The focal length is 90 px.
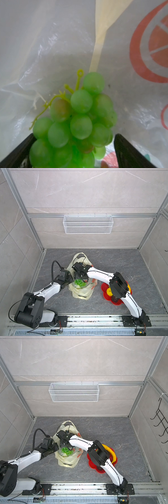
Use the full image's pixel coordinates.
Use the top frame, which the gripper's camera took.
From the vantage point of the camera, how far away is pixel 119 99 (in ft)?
0.37

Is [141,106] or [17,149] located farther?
[141,106]

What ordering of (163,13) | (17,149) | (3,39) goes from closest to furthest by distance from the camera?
1. (17,149)
2. (163,13)
3. (3,39)

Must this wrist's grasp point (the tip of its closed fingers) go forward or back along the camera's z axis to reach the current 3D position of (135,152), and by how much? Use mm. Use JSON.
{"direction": "back", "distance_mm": 25}

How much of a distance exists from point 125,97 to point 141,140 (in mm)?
50

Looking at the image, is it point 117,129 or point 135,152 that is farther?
point 117,129

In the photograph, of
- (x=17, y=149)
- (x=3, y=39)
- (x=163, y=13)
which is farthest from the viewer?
(x=3, y=39)

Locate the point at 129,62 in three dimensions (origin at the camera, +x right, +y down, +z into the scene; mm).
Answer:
(50, -23, 110)

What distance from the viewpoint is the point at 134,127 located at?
115 millimetres

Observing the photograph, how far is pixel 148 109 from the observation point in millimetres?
112

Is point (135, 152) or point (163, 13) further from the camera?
point (163, 13)

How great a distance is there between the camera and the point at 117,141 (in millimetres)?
90

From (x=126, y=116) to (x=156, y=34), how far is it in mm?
88

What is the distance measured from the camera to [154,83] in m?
0.11

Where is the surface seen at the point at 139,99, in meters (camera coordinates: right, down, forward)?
(0.061, 0.016, 0.112)

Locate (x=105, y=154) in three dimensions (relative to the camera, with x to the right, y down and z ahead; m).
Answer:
(0.025, 0.080, 0.116)

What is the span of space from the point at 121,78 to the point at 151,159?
0.09 meters

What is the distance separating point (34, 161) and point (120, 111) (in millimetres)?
96

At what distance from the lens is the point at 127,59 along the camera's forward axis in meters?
0.11

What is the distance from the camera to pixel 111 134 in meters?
0.09

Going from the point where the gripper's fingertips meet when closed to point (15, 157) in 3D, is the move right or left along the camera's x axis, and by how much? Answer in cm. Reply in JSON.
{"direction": "left", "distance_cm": 3.8}

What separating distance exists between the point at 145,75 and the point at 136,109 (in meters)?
0.04

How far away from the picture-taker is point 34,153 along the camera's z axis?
0.227 feet

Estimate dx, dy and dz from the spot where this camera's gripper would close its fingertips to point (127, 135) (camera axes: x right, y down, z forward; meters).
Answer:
(0.060, 0.006, 0.022)

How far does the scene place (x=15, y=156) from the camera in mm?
61

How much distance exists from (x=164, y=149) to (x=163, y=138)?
0.01m

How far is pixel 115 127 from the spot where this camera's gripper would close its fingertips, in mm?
51
